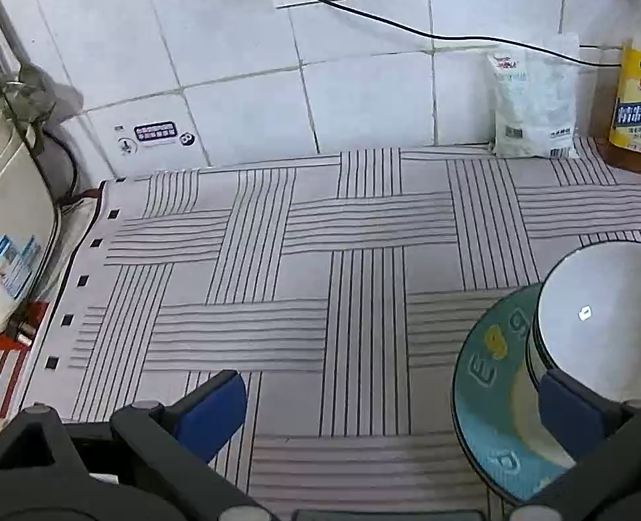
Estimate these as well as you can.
Are the camera and the spot at (157, 371) more than 20 centimetres apart? Write 1 for yes and 0 for no.
Answer:
1
Are the camera and the spot at (133, 310) more than 90 centimetres apart? Write 1 for yes and 0 for no.
Answer:
0
Are the camera and the spot at (230, 242) more than 100 centimetres apart? Write 1 for yes and 0 for no.
Answer:
0
Are the camera and the spot at (604, 304) more than 35 centimetres apart? Write 1 for yes and 0 for no.
Answer:
0
Are the camera and the spot at (198, 330) more than 100 centimetres apart? Write 1 for yes and 0 for no.
Answer:
0
Are the camera and the spot at (619, 319) more than 20 centimetres apart? Write 1 for yes and 0 for no.
Answer:
1
Along the viewing direction, how far away is the spot at (464, 82) (centimeters)? Tell me briefly.
Answer:
Approximately 53.0 centimetres.
How far apart, point to point, are the spot at (464, 82) and the spot at (230, 242) (centimeters)? Tell me briefly.
Answer:
Looks like 31.9 centimetres.
